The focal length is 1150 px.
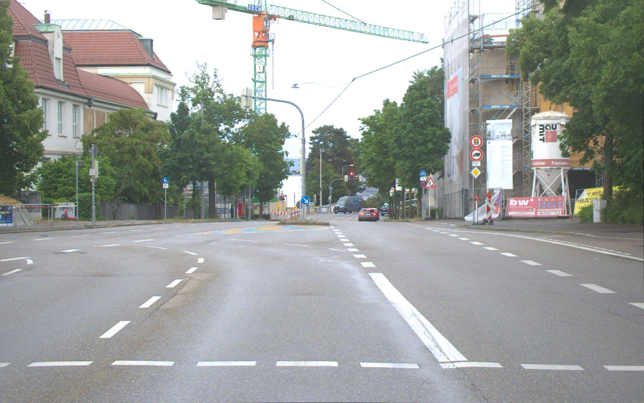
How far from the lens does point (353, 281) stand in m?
18.9

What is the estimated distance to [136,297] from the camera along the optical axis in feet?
52.6

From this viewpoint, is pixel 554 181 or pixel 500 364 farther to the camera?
pixel 554 181

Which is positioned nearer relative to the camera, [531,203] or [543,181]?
[531,203]

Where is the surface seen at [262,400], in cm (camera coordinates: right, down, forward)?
(-41, 144, 820)

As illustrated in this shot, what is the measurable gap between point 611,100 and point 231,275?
22.8m

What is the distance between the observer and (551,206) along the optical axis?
6993cm

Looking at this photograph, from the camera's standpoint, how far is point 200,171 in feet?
256

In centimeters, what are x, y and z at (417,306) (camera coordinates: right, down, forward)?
(125, 139, 1477)

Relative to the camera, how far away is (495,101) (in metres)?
77.7

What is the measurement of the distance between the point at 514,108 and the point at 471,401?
69.7 metres

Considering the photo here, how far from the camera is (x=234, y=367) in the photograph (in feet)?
31.8

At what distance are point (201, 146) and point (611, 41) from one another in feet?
140

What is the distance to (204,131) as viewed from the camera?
7805cm

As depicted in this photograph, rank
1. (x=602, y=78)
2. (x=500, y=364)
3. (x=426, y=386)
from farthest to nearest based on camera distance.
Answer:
(x=602, y=78)
(x=500, y=364)
(x=426, y=386)

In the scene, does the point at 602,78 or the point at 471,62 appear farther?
the point at 471,62

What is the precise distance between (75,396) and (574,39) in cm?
4253

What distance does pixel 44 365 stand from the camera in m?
9.72

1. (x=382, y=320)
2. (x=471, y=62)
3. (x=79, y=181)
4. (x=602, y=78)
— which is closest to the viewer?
(x=382, y=320)

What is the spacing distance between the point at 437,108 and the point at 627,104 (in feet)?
119

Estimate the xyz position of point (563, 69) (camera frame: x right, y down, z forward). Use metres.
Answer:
(9.88, -5.16, 46.63)

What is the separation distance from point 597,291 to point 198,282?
20.5 ft

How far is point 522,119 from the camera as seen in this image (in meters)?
71.4
